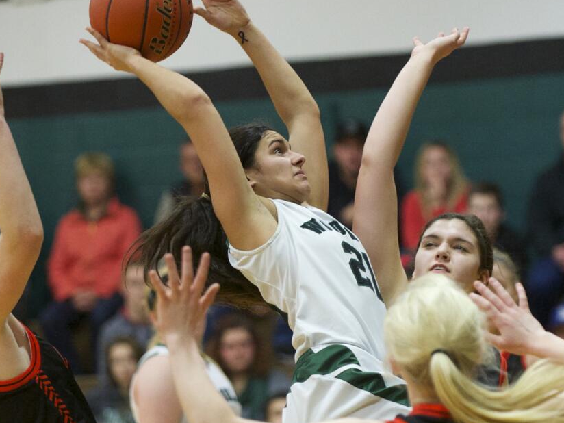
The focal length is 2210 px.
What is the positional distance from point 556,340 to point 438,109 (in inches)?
450

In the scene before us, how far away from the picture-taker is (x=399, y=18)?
16.6m

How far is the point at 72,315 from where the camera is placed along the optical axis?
52.6ft

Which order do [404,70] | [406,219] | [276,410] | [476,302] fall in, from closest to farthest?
[476,302], [404,70], [276,410], [406,219]

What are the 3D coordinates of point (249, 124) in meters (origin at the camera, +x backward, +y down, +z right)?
(-7.53, -0.29, -0.11)

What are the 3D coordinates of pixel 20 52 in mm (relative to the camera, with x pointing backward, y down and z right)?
(-17673, -1272, -2093)

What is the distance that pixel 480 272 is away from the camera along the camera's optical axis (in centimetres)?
725

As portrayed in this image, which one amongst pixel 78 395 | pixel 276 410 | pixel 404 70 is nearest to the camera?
pixel 78 395

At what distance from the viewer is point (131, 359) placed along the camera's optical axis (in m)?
14.0

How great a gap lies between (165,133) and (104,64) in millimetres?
745

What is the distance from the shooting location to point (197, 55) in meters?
17.2

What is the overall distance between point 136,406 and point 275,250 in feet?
8.89

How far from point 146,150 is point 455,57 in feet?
8.71

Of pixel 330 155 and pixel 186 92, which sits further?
pixel 330 155

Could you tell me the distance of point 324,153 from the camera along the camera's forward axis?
25.6 feet

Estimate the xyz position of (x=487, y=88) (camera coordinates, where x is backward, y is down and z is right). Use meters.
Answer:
(-16.71, -0.93, 1.55)

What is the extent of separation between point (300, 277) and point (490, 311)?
125 cm

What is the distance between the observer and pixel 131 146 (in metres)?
17.8

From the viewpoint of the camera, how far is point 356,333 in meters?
6.56

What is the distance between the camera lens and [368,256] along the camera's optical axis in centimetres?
747

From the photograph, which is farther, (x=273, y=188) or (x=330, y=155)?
(x=330, y=155)

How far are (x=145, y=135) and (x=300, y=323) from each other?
11.2m

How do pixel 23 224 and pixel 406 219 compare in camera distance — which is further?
pixel 406 219
